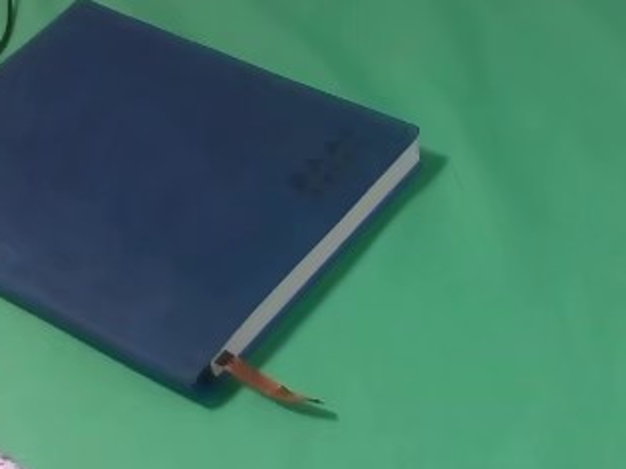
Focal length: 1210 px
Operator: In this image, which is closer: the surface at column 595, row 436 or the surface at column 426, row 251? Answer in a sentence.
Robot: The surface at column 595, row 436 is the nearer one.
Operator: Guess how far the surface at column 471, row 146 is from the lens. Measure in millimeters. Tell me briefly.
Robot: Close to 538 millimeters.
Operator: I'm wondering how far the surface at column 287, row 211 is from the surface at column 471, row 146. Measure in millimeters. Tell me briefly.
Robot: Somewhere around 95 millimeters.
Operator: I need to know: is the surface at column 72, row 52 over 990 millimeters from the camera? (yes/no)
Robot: no
